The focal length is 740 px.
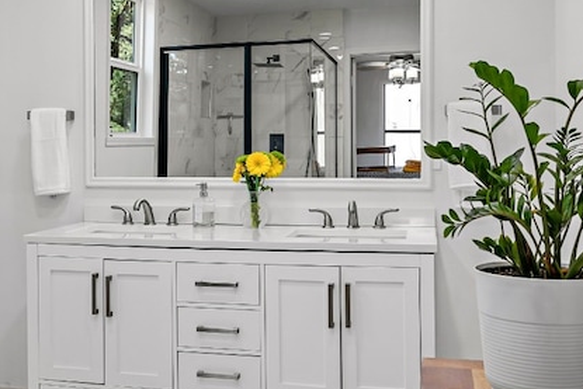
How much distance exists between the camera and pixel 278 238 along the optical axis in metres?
2.75

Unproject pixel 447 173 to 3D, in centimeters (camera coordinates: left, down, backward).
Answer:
(-62, -9, -298)

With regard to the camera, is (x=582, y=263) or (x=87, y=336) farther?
(x=87, y=336)

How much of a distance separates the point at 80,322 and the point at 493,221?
5.41 feet

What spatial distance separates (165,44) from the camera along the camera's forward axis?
319cm

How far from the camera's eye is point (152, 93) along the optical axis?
3.22 metres

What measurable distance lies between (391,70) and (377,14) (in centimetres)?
24

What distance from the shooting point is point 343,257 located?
2.56 meters

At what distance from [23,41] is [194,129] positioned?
0.92 m

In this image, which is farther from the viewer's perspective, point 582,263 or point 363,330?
point 363,330

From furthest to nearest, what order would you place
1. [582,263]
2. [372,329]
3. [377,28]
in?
[377,28]
[372,329]
[582,263]

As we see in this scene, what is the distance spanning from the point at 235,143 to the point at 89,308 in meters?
0.92

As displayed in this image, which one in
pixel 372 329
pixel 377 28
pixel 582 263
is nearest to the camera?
pixel 582 263

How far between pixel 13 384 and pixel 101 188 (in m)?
1.01

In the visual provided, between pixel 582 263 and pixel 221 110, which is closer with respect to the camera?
pixel 582 263

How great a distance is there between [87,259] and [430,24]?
1.63m

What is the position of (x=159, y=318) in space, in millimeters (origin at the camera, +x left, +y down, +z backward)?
(482, 451, -2685)

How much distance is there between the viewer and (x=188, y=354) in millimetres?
2665

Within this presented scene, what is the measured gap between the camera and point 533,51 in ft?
9.55

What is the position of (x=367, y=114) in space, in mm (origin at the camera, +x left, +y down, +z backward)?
(-309, -328, -3022)

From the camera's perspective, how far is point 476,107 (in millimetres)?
2910

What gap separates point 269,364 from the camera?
2620 mm

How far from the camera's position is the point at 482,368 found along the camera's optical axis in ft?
5.17
